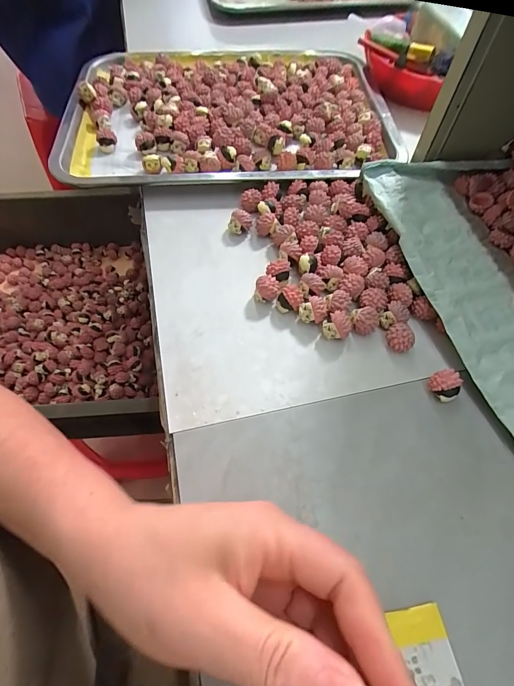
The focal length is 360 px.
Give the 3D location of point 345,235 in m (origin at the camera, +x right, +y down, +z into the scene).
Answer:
(0.077, -0.093, 0.309)

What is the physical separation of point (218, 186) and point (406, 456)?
0.292m

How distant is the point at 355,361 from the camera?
10.38 inches

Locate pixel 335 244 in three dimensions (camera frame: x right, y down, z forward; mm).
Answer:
(67, -83, 300)

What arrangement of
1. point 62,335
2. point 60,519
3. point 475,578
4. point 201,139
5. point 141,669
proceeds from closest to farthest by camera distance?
point 60,519
point 475,578
point 141,669
point 201,139
point 62,335

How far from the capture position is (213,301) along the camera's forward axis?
0.286 metres

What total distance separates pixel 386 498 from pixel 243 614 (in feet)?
0.375

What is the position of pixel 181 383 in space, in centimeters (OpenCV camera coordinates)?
(-5.3, 2.9, 25.2)

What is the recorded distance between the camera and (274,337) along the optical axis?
27.2 cm

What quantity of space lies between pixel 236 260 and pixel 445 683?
0.296 metres

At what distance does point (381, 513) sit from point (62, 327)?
553mm

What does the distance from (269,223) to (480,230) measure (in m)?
0.184

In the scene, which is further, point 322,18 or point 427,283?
point 322,18

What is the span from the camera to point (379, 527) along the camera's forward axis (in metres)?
0.203

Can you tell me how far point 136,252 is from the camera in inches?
28.53

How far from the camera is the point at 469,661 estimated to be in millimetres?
176

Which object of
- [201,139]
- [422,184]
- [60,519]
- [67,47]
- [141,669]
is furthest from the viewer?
[67,47]

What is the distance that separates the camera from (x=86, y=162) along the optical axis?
38.0 cm

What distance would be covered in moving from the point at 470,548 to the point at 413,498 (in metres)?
0.038

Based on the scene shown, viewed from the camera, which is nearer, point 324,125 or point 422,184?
point 422,184

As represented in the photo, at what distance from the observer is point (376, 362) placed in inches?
10.34

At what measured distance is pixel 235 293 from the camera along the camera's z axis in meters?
0.292
